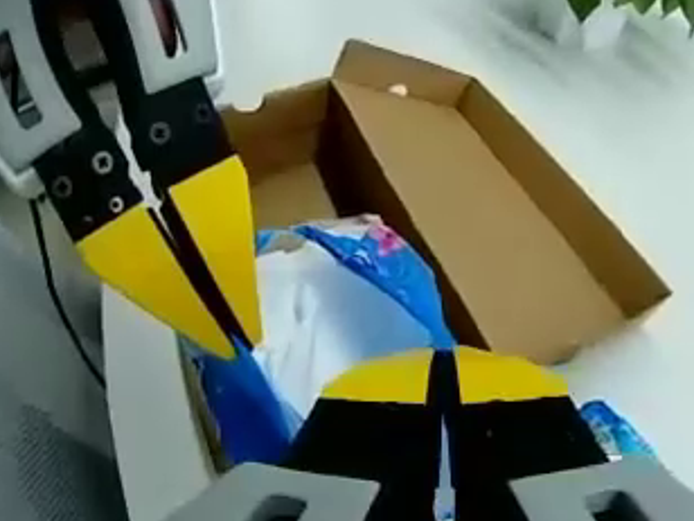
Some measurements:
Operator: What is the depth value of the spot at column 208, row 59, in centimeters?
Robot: roughly 11.2 centimeters
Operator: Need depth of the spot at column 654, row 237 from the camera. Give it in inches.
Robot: roughly 14.1 inches
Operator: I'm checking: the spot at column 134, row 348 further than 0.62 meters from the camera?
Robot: no
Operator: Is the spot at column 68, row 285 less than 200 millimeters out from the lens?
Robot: no
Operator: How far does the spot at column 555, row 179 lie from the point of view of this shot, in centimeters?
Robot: roughly 36.8 centimeters
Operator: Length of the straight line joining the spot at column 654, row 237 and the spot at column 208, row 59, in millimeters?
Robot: roughly 396 millimeters
